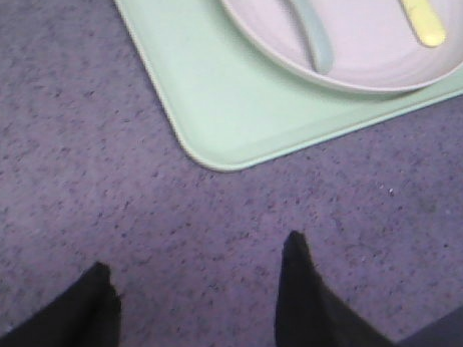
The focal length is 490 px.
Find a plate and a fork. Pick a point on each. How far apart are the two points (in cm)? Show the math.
Plate: pixel (359, 32), depth ≈ 39.0 cm
Fork: pixel (416, 9), depth ≈ 39.3 cm
Offset in the image plane ≈ 5.0 cm
Depth offset = 39.3 - 39.0 = 0.3 cm
Distance = √(offset in the image plane² + depth offset²) = √(5.0² + 0.3²) = 5.0 cm
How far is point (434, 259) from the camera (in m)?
0.338
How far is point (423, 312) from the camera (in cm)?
32.4
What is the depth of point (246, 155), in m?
0.334
